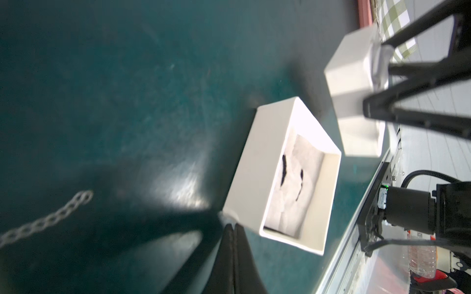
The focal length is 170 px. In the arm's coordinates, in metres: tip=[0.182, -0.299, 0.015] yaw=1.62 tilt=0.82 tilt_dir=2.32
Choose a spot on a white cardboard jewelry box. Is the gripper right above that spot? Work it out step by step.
White cardboard jewelry box: at (283, 116)
Spot straight below the gripper: (226, 230)
Error right in the picture: about 0.023 m
Error up in the picture: about 0.064 m
Picture right, in the arm's axes = (cos(yaw), sin(yaw)) = (cos(1.62), sin(1.62)) = (-0.049, 0.999)
Picture up, in the arm's axes = (-sin(yaw), cos(yaw)) = (-0.999, -0.049)
Move = error right * picture right + error up * picture up = 0.023 * (-0.049, 0.999) + 0.064 * (-0.999, -0.049) = (-0.065, 0.020) m
Goal = tip + move = (0.182, -0.299) + (-0.065, 0.020) = (0.117, -0.279) m
Distance to move = sqrt((-0.065)^2 + 0.020^2) = 0.068 m
Lined up (within 0.02 m)? 0.068 >= 0.02, so no
